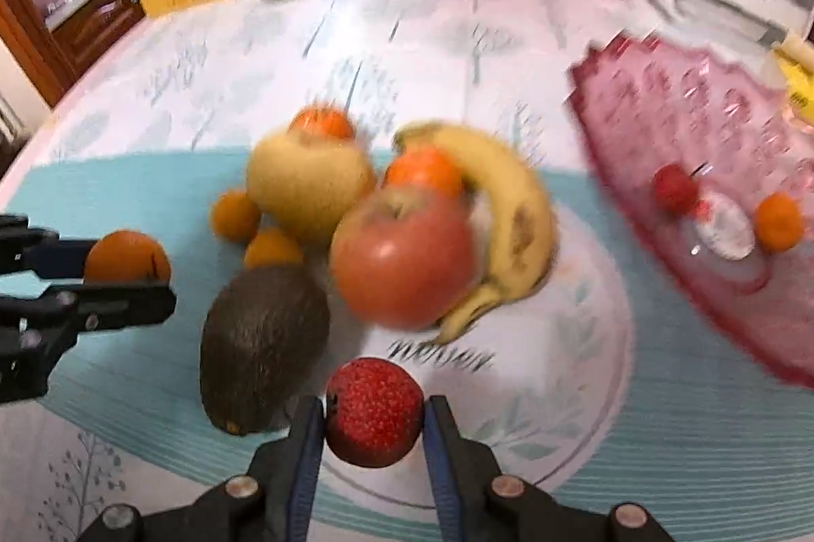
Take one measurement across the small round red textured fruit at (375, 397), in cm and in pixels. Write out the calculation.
Real span ≈ 3.3 cm
Endpoints: (375, 357), (375, 468)
Span in the image = 468 - 357 = 111 px
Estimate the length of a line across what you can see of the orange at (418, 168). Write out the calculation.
Real span ≈ 4.1 cm
Endpoints: (390, 163), (464, 176)
Span in the image = √((464 - 390)² + (176 - 163)²) = 75 px
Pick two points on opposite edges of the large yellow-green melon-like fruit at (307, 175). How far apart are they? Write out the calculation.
Real span ≈ 5.2 cm
Endpoints: (273, 218), (336, 139)
Span in the image = √((336 - 273)² + (218 - 139)²) = 101 px
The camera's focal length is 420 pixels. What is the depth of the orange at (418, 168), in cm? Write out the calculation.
Depth = focal length · real span / span in the image = 420 · 4.1 / 75 = 23.0 cm
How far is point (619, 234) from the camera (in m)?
0.222
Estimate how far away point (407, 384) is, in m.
0.120
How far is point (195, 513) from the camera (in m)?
0.067
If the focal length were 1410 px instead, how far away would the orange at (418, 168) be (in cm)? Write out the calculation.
Depth = focal length · real span / span in the image = 1410 · 4.1 / 75 = 77.1 cm
